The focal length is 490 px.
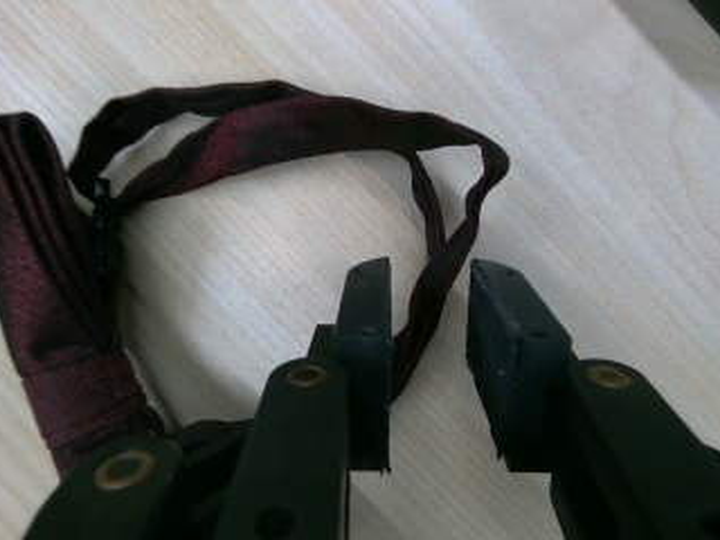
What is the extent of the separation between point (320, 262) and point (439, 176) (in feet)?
0.12

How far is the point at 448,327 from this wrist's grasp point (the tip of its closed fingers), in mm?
17

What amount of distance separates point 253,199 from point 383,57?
0.160ft

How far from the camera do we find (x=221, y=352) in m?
0.13

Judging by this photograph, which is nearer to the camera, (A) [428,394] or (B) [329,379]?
(B) [329,379]

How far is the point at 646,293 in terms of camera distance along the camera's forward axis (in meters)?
0.12

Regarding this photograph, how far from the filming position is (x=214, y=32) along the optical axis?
127 mm

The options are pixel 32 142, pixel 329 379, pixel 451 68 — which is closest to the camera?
pixel 329 379

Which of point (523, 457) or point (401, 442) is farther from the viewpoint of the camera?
point (401, 442)

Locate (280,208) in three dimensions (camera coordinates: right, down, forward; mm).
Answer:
(-20, -16, 127)

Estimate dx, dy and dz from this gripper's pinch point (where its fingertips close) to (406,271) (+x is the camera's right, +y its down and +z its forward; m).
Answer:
(-0.004, -0.006, 0.013)

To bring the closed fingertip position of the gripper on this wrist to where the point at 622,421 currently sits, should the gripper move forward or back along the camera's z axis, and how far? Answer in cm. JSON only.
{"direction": "back", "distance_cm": 5.3}

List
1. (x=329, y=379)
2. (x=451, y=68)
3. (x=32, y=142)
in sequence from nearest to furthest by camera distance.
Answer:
1. (x=329, y=379)
2. (x=32, y=142)
3. (x=451, y=68)

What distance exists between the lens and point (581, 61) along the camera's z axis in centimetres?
11.8

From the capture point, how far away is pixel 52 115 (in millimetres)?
132

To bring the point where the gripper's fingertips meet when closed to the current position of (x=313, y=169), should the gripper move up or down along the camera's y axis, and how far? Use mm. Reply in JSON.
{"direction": "up", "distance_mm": 32}

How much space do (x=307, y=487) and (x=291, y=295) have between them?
79 millimetres

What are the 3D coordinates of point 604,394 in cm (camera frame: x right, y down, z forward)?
(3.3, 1.7, 6.5)

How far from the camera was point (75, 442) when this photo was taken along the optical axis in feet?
0.34

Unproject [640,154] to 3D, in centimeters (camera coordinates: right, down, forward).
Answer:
(7.0, -2.9, 11.7)

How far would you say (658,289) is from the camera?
0.389 ft

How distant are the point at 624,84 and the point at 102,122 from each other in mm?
128

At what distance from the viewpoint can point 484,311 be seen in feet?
0.28

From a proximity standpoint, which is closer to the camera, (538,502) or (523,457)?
(523,457)

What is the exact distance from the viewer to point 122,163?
0.428 ft

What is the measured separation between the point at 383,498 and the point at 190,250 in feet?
0.27
